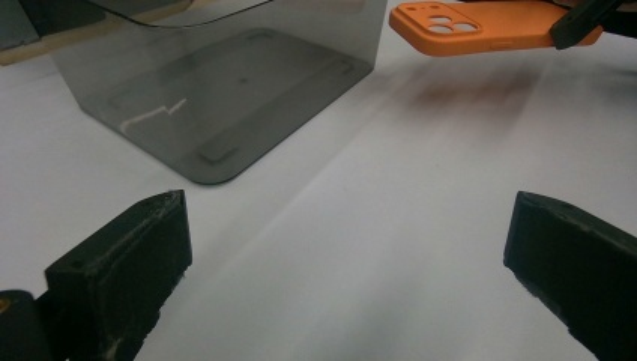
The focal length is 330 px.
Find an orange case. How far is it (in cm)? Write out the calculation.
Pixel: (448, 29)
Edge pixels: (392, 28), (549, 28)
Span in pixels = 549 − 392 = 157 px
Actual span ≈ 11.2 cm
Distance from the camera = focal length × actual span / span in pixels = 330 × 11.2 / 157 = 23.5 cm
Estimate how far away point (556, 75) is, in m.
0.34
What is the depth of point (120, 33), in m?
0.15
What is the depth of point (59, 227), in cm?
18.3
